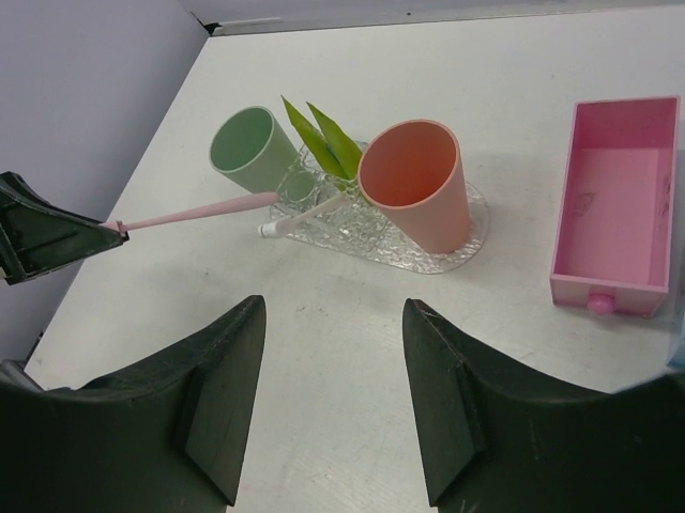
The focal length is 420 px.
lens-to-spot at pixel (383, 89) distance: 57 centimetres
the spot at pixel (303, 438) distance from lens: 44 centimetres
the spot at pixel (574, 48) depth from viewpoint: 47 centimetres
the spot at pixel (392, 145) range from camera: 38 centimetres
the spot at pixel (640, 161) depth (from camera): 39 centimetres
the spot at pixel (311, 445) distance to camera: 43 centimetres
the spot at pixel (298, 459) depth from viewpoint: 43 centimetres
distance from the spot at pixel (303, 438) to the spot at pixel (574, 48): 52 centimetres
